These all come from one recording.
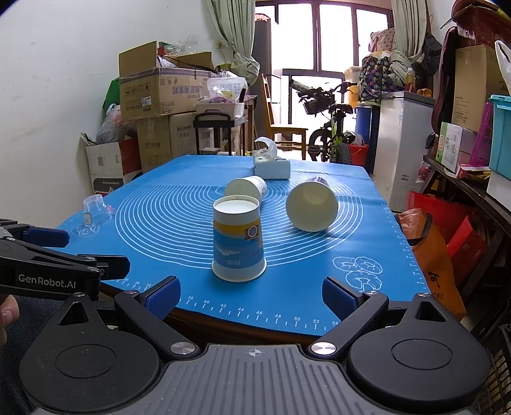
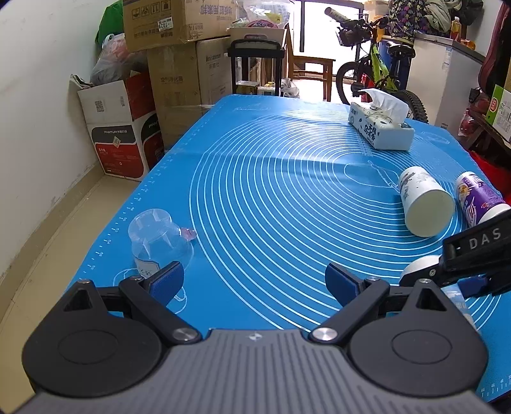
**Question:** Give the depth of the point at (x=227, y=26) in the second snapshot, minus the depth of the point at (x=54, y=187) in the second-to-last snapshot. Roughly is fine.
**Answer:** -231 millimeters

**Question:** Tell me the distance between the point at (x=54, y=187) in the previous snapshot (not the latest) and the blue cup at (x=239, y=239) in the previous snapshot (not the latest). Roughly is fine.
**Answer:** 1333 millimeters

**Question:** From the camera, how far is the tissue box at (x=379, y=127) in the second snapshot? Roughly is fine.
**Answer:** 358 millimeters

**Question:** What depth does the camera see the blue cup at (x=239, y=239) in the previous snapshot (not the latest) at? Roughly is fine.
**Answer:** 250 millimeters

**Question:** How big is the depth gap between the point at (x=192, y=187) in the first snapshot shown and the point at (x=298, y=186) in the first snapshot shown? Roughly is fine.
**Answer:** 200 millimeters

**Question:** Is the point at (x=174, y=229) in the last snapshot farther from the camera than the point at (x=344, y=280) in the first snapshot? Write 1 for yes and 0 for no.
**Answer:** 0

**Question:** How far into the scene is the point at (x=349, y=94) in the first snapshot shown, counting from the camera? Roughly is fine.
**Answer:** 2044 millimeters

